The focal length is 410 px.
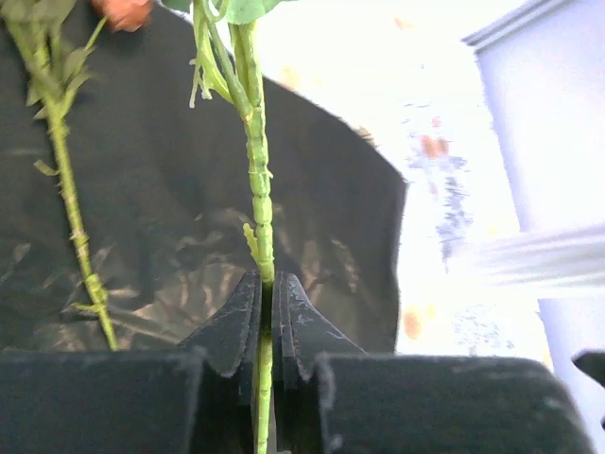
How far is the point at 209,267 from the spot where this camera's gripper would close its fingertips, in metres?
0.179

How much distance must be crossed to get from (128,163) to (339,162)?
0.738ft

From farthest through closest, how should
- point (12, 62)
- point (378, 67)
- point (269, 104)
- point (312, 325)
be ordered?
point (378, 67), point (269, 104), point (12, 62), point (312, 325)

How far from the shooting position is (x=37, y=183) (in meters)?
0.249

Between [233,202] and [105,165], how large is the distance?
0.346 ft

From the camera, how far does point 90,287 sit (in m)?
0.254

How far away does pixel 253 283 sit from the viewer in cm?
12.5

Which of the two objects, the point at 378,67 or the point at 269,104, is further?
the point at 378,67

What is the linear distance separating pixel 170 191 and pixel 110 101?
0.260 ft

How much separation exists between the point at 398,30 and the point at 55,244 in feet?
1.872

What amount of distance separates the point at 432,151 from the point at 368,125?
143mm

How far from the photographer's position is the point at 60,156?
25.8 cm

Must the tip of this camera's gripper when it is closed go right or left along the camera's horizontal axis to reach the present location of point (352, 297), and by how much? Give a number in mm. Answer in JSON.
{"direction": "right", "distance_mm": 60}

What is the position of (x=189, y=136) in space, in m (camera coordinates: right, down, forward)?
(-0.094, -0.075, 0.332)

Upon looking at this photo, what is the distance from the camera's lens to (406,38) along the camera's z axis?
63.4 centimetres

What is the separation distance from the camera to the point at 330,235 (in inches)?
16.08

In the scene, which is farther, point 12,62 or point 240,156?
point 240,156

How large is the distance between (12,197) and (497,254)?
19.71 inches

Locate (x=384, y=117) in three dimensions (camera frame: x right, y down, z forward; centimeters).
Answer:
(10.6, -14.3, 54.0)

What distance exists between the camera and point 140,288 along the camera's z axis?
0.277 metres

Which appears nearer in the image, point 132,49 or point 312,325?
point 312,325

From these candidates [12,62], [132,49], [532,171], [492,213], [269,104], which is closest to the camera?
[12,62]

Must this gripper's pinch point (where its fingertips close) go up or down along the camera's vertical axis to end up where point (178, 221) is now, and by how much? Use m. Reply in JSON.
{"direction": "up", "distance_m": 0.024}

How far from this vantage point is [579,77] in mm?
708

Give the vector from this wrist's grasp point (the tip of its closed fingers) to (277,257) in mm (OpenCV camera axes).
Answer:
(-12, 7, 210)

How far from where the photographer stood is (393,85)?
1.890ft

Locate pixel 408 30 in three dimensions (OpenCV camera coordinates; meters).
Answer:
(0.166, -0.307, 0.647)
